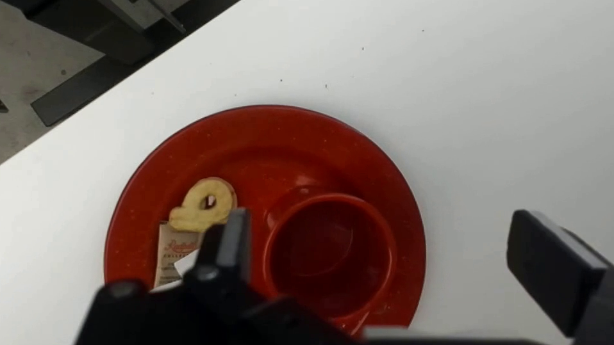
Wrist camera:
range the plate at (275, 127) to the small packet at (176, 255): 5.2 in.
d(point (303, 258), the empty cup at (327, 258)): 0.8 in.
viewer distance to the plate at (275, 127): 14.5 in.
estimated depth of the empty cup at (327, 258): 15.8 in.
estimated depth of point (303, 258): 15.8 in.
depth to the small packet at (176, 255): 14.9 in.
nearest to cam (point (402, 177)|point (502, 317)): Point (402, 177).
farther from lens, point (91, 25) or point (304, 77): Point (91, 25).
